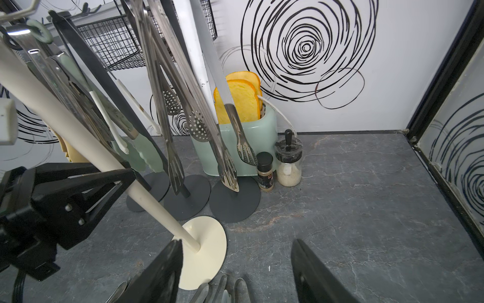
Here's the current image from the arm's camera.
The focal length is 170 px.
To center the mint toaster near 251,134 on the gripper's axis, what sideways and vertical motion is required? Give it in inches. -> 1.2 inches right, 2.1 inches down
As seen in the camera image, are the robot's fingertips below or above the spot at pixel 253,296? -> above
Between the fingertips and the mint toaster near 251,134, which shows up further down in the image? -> the fingertips
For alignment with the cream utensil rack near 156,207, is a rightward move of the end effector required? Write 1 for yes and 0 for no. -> 0
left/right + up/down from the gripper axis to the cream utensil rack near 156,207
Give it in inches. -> 4.8 inches left, 3.9 inches down
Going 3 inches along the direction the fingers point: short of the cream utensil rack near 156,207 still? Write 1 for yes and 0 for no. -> 1
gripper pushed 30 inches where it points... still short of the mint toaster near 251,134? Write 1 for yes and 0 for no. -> 0
